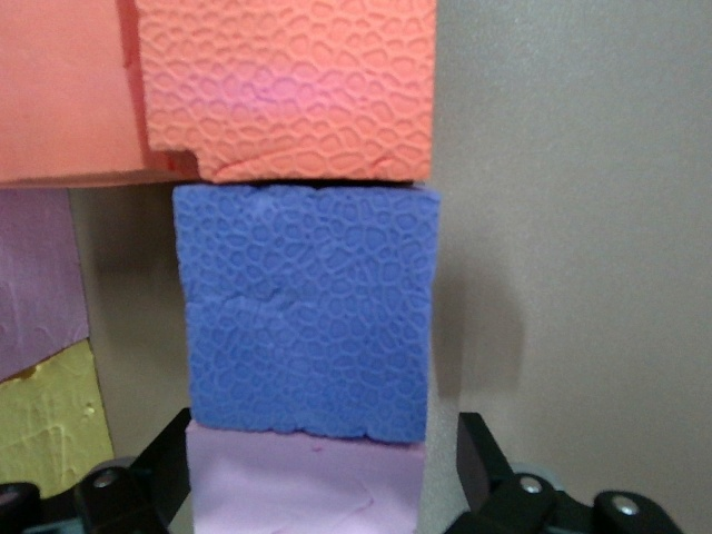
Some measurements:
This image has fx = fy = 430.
> What's the camera depth reading for the purple block at pixel x=308, y=481? Answer in centimeters. A rough figure will do.
10 centimeters
> Check the distance from my fingertips to the orange block at pixel x=293, y=87. Answer in centimeters. A rough figure will do.
13 centimeters
